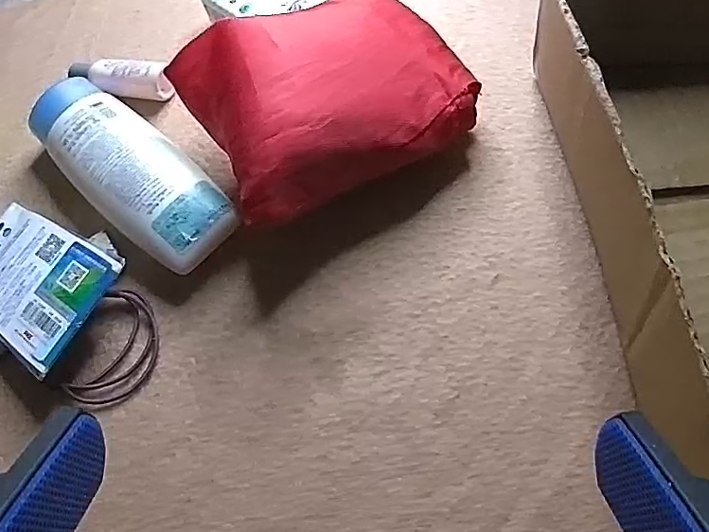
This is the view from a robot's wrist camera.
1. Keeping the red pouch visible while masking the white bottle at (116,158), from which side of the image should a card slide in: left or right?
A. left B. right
A.
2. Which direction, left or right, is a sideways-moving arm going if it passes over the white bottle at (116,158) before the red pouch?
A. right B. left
A.
